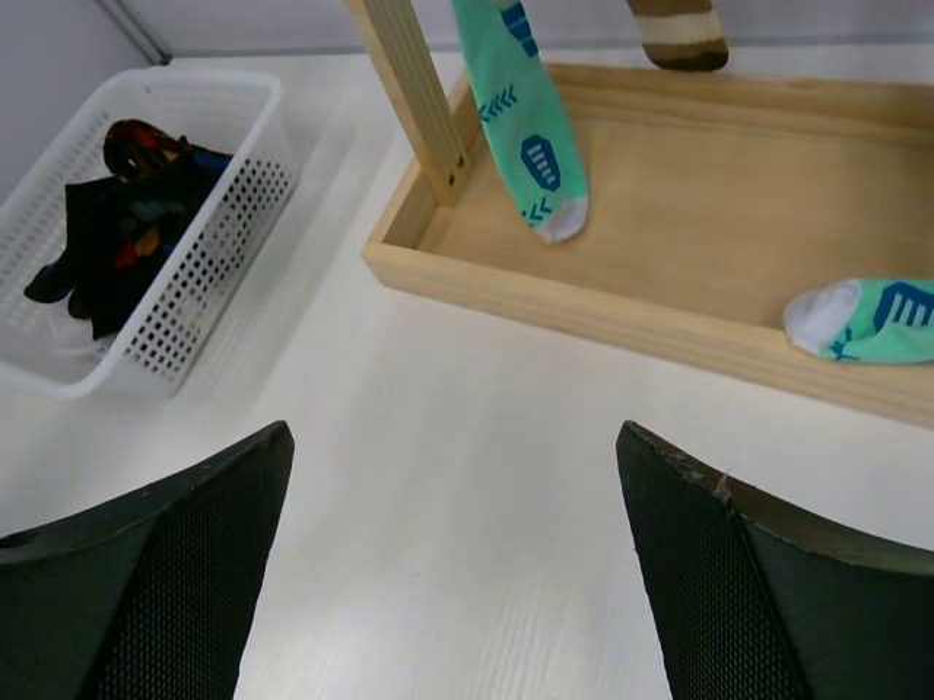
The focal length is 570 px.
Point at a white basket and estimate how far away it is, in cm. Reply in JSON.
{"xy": [225, 110], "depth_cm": 59.2}
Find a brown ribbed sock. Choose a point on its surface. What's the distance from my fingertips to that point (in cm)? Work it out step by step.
Where the fingertips would meet: pixel (452, 432), depth ≈ 14.9 cm
Brown ribbed sock: pixel (682, 32), depth ≈ 43.4 cm
Ahead = object depth - fingertip depth = 43.4 - 14.9 = 28.5 cm
Right of the fingertips ≈ 16.9 cm
Down from the fingertips ≈ -26.7 cm
Distance = √(ahead² + right² + down²) = √(28.5² + 16.9² + (-26.7)²) = 42.6 cm
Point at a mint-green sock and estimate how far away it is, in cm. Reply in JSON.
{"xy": [854, 320], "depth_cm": 32.5}
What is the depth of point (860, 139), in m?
0.442
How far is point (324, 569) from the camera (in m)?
0.419
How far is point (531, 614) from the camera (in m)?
0.367
